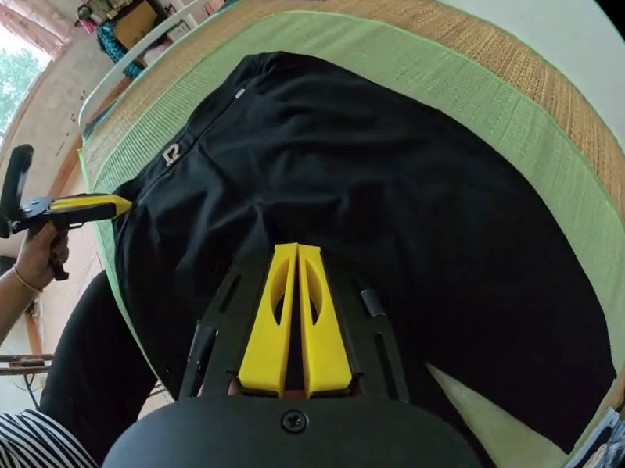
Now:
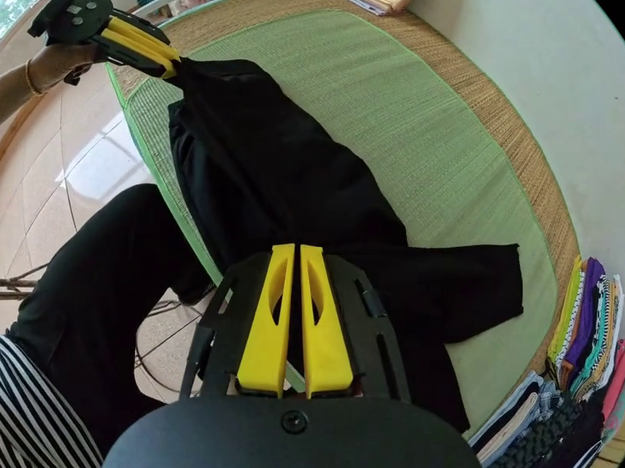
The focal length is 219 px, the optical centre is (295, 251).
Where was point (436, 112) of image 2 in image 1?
[424, 80]
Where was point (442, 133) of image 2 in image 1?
[442, 107]
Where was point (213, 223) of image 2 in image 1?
[148, 328]
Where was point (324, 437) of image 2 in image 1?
on the gripper
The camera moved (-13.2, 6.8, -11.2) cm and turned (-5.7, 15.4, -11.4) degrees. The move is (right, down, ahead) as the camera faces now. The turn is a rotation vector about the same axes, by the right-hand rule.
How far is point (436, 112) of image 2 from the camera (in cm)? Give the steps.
In image 1: (424, 80)
Lens distortion: too large to triangulate
Estimated depth ~ 33.9 cm
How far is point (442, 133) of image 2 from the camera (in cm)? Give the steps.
In image 1: (442, 107)
Lens distortion: too large to triangulate
Estimated depth ~ 33.5 cm
